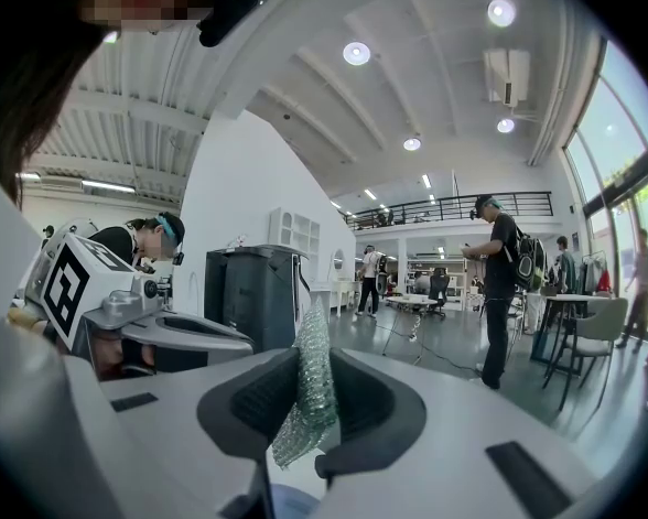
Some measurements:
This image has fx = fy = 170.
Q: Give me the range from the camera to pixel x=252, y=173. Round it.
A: roughly 7 ft
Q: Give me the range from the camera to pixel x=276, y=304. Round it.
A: roughly 4 ft
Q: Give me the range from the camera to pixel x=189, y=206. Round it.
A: roughly 4 ft
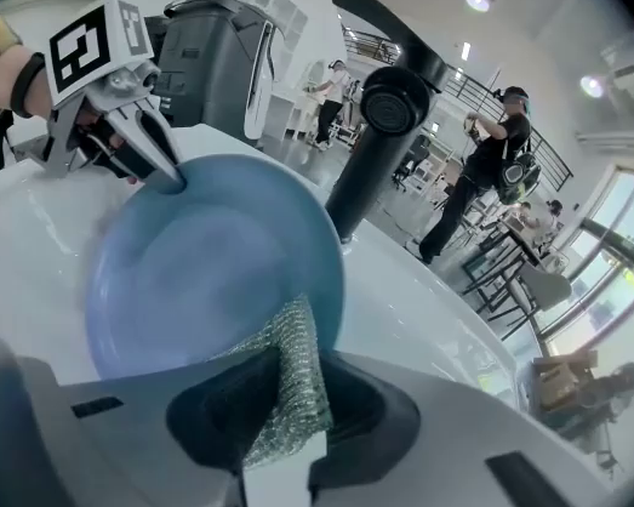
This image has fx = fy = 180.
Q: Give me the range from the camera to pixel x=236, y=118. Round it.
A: roughly 3 ft
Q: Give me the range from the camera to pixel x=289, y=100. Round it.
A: roughly 7 ft
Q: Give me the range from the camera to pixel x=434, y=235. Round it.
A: roughly 4 ft
